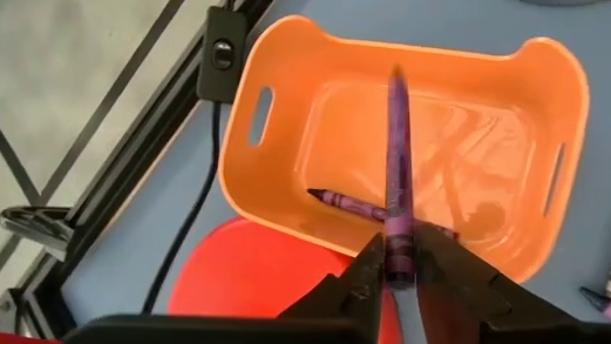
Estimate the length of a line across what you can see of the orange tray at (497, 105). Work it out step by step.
Real size ≈ 15.7 cm
Edges: (232, 112), (576, 166)
Size in pixels = sqrt((576 - 232)^2 + (166 - 112)^2) = 348 px
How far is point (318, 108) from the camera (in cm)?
23.9
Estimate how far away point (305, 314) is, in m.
0.060
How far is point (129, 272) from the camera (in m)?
0.286
